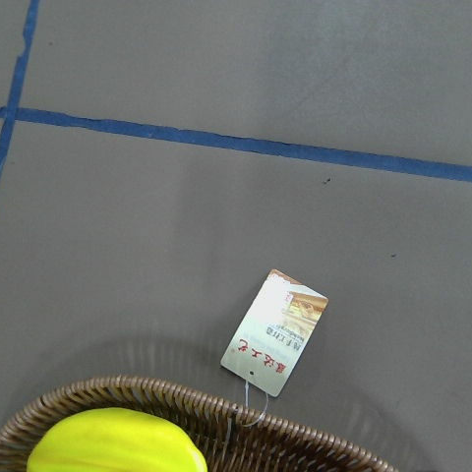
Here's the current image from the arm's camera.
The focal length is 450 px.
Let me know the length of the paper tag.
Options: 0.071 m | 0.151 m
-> 0.071 m
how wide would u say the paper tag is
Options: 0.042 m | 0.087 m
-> 0.042 m
